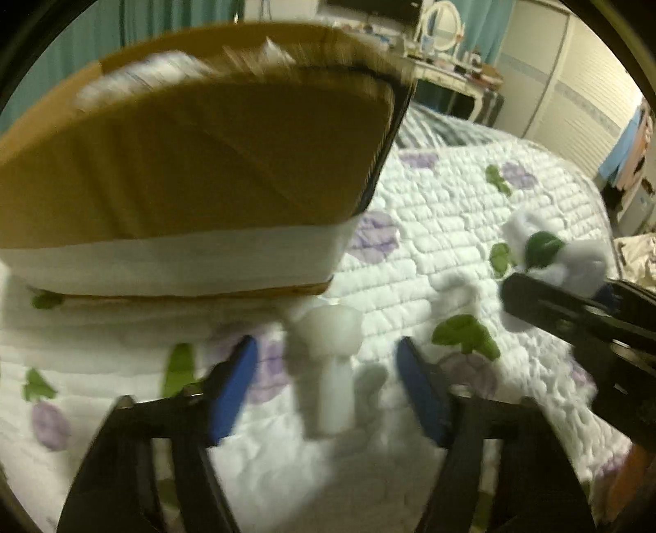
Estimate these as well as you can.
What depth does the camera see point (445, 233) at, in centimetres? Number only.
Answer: 17.2
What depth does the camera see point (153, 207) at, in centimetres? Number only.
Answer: 5.3
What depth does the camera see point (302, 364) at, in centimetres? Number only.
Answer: 11.7
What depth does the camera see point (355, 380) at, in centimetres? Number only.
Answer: 11.7
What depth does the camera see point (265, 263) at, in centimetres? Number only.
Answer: 8.7
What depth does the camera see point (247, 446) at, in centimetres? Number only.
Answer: 9.3
